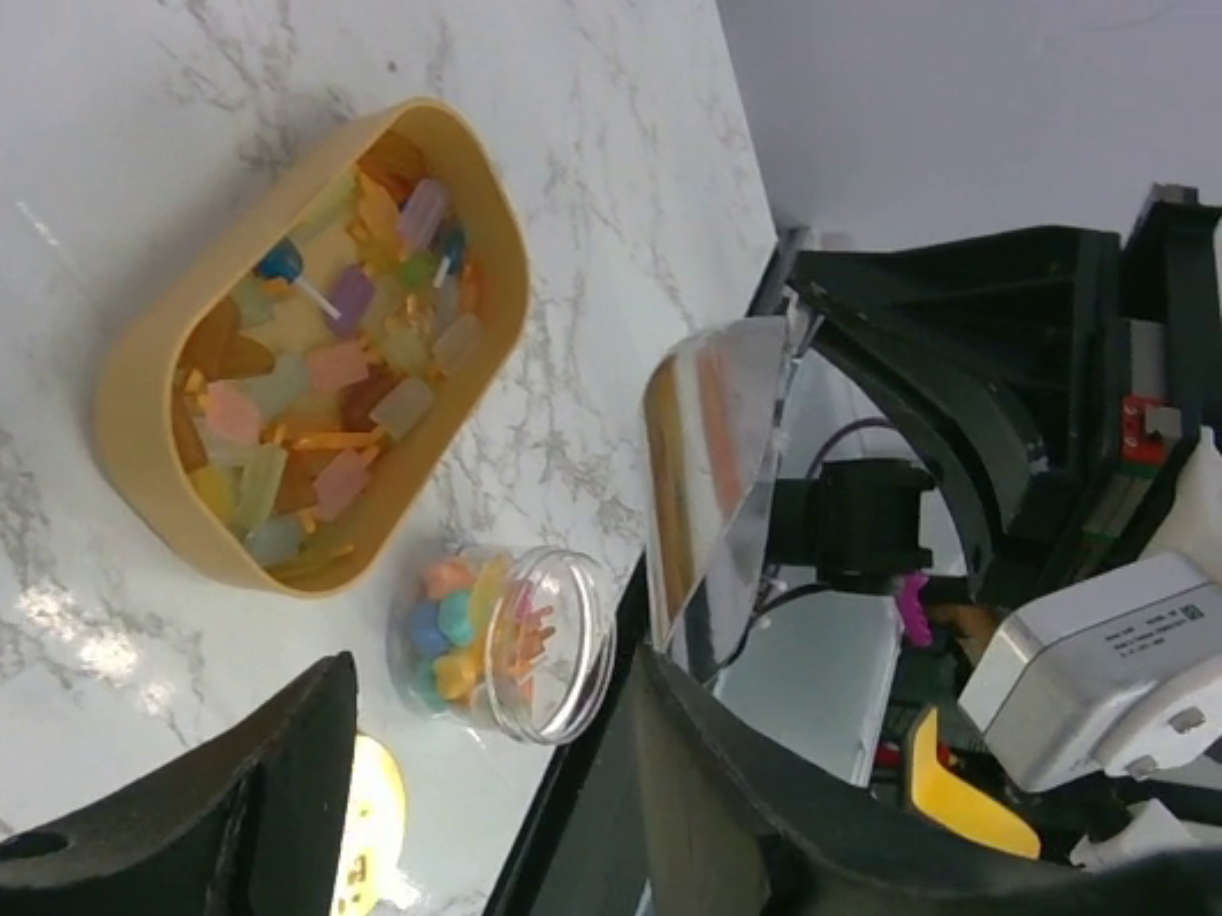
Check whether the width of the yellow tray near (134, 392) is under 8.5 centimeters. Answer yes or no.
No

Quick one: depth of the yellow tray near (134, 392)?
It's about 24.8 centimeters away.

